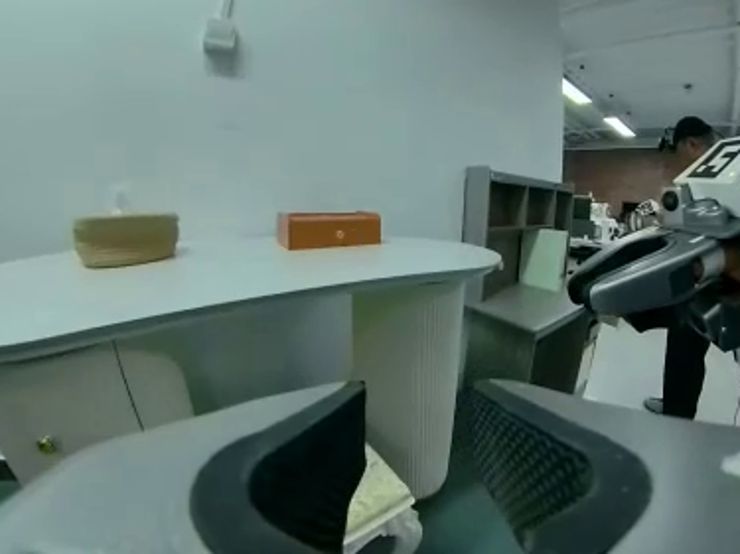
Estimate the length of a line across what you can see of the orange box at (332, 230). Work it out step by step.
Physical span ≈ 25.6 cm
Edges: (278, 232), (379, 229)
Span in pixels = sqrt((379 - 278)^2 + (232 - 229)^2) = 101 px
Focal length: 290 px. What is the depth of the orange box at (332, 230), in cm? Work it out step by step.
Distance from the camera = focal length * physical span / span in pixels = 290 * 25.6 / 101 = 73.5 cm
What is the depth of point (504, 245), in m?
1.576
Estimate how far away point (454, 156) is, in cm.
127.2
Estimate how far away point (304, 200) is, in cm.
90.7
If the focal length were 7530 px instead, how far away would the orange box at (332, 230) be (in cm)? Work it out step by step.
Distance from the camera = focal length * physical span / span in pixels = 7530 * 25.6 / 101 = 1908.6 cm
